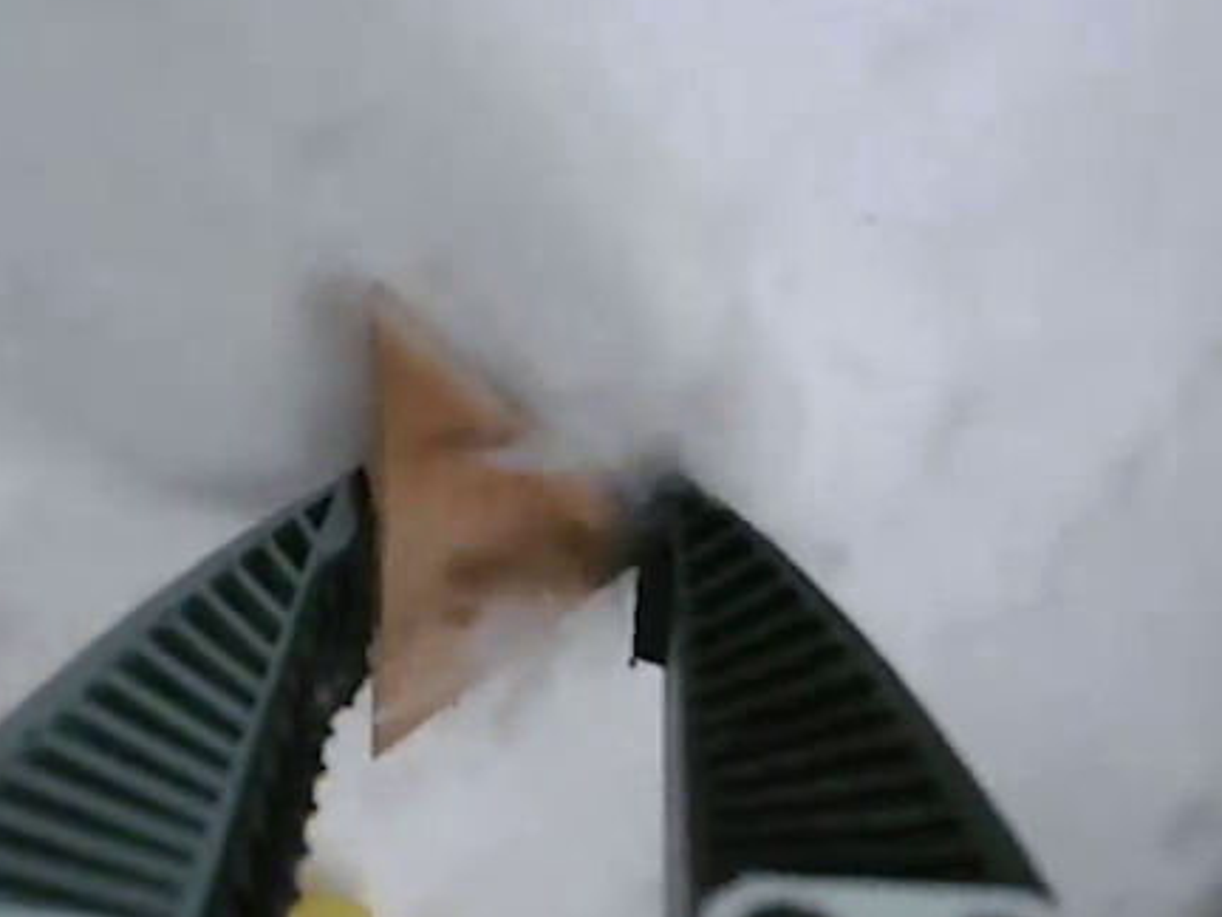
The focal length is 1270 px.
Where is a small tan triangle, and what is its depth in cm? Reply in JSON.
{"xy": [448, 465], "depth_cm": 11.1}
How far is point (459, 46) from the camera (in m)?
0.099
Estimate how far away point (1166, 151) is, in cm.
10.3
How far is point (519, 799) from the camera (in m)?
0.133
